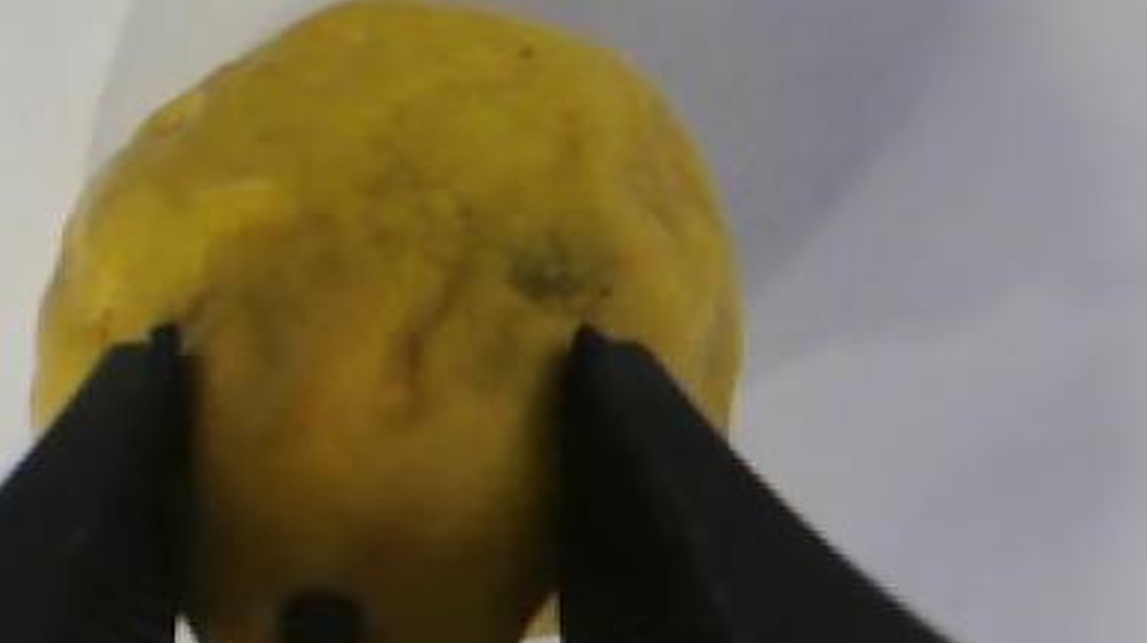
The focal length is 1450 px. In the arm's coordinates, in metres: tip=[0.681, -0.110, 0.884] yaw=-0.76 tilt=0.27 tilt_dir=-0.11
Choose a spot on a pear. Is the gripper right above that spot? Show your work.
Pear: at (392, 324)
Spot straight below the gripper: (369, 441)
Gap right in the image ≈ 0.000 m
Gap up in the image ≈ 0.011 m
Image right, in the arm's axes = (cos(yaw), sin(yaw)) = (cos(-0.76), sin(-0.76)) = (0.725, -0.689)
Image up, in the arm's axes = (-sin(yaw), cos(yaw)) = (0.689, 0.725)
Move = gap right × image right + gap up × image up = 0.000 × (0.725, -0.689) + 0.011 × (0.689, 0.725) = (0.008, 0.008) m
Target = tip + move = (0.681, -0.110) + (0.008, 0.008) = (0.689, -0.102) m
Length of the move = √(0.008² + 0.008²) = 0.011 m
Lined up (within 0.02 m)? 0.011 < 0.02, so yes
